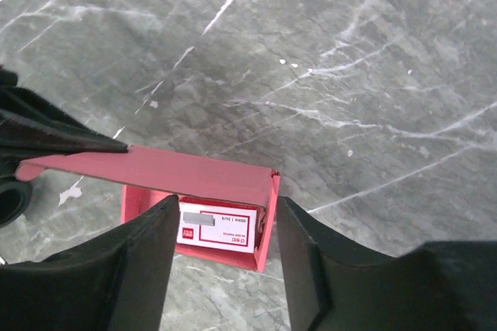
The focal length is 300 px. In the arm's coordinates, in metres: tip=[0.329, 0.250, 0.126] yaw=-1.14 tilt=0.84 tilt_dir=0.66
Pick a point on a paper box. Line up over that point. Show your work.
Paper box: pixel (157, 173)
Where the gripper would land: (266, 178)
Offset right in the image ~ -0.057 m
Offset up in the image ~ 0.011 m
Image right, in the arm's axes = (cos(yaw), sin(yaw)) = (cos(-1.14), sin(-1.14)) = (0.418, -0.909)
Image up, in the arm's axes = (-sin(yaw), cos(yaw)) = (0.909, 0.418)
Move = offset right * image right + offset up * image up = -0.057 * (0.418, -0.909) + 0.011 * (0.909, 0.418) = (-0.014, 0.056) m
Target = tip + move = (0.329, 0.250) + (-0.014, 0.056) = (0.315, 0.306) m
Length of the move = sqrt((-0.014)**2 + 0.056**2) = 0.058 m
Lined up before moving (within 0.02 m)? 0.058 >= 0.02, so no
